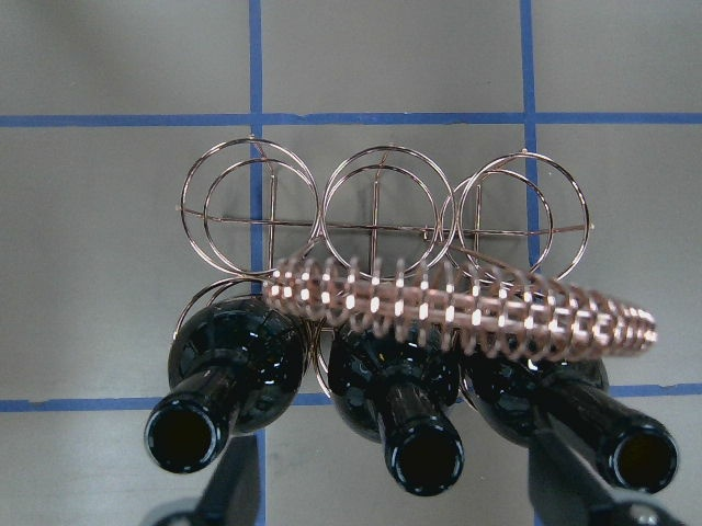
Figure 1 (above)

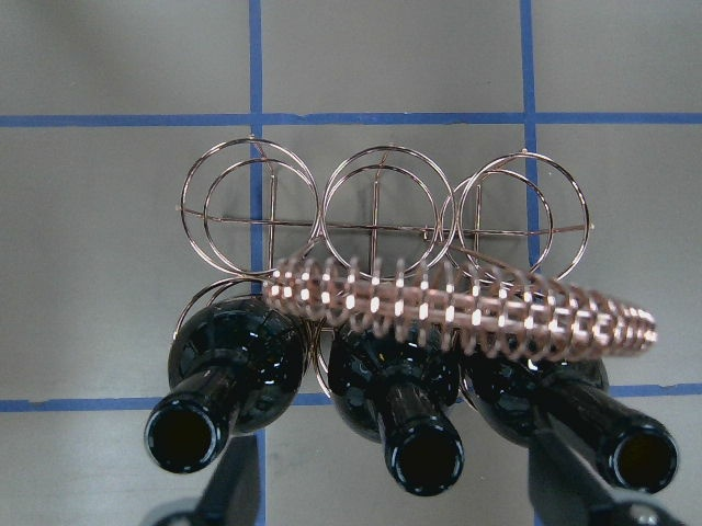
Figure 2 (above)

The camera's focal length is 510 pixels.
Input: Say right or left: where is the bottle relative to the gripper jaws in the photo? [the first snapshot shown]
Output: left
